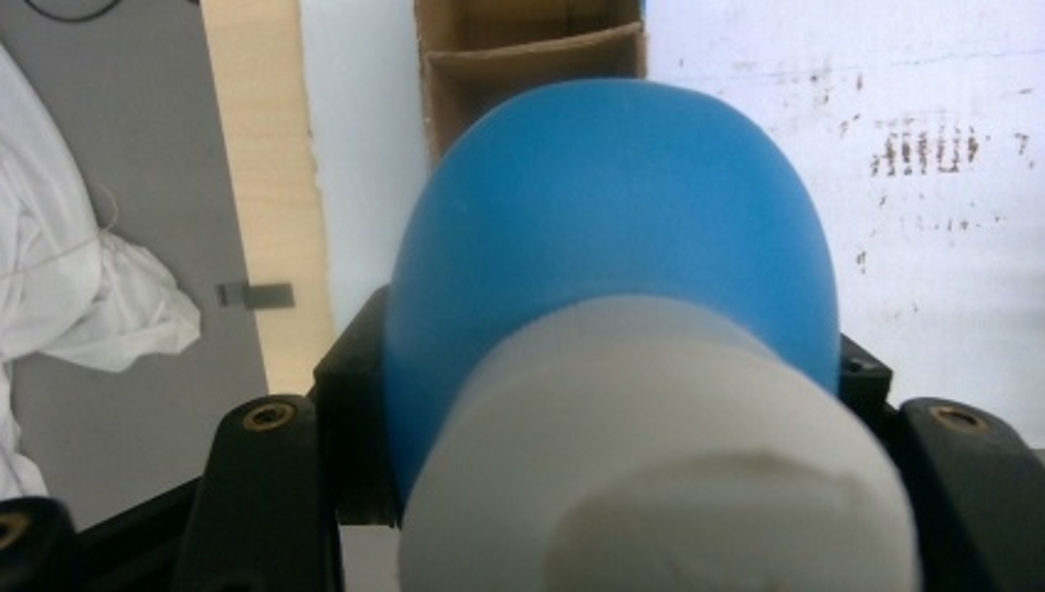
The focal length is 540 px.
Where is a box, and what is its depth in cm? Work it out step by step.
Location: (531, 57)
Endpoints: (421, 82), (644, 61)
Apparent size = sqrt((644 - 421)**2 + (82 - 61)**2) = 224 px
True size ~ 9.9 cm
Depth = focal length * true size / apparent size = 540 * 9.9 / 224 = 23.9 cm
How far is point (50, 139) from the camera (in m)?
1.100
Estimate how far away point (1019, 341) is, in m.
0.409
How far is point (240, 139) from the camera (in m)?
0.435
